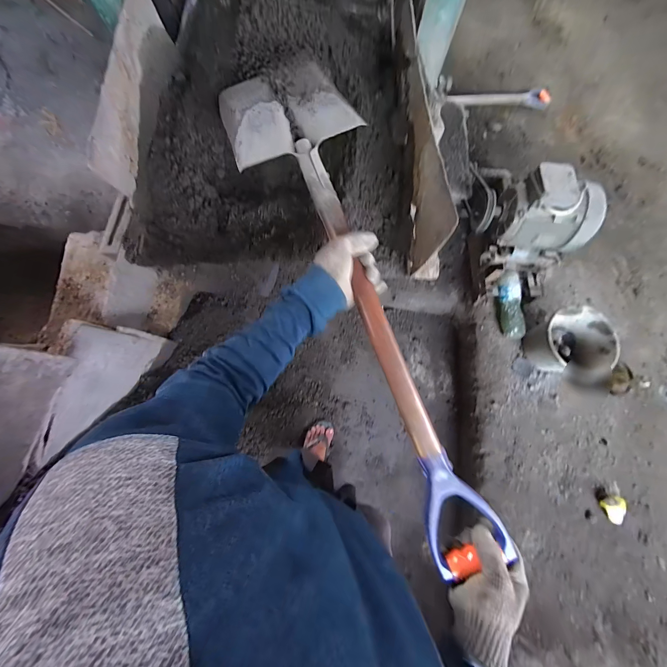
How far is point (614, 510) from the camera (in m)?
1.064
